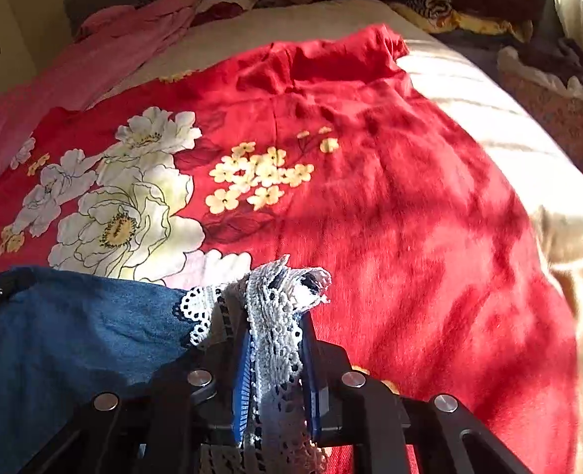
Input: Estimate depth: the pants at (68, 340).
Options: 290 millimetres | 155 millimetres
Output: 155 millimetres
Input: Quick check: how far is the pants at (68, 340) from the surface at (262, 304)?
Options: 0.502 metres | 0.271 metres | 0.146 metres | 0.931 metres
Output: 0.146 metres
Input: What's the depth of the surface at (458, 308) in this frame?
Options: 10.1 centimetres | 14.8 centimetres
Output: 14.8 centimetres
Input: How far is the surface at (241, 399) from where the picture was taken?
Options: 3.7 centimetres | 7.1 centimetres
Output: 7.1 centimetres
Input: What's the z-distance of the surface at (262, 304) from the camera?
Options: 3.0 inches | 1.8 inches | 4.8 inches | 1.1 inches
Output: 4.8 inches
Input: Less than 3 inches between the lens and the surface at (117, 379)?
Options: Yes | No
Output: No
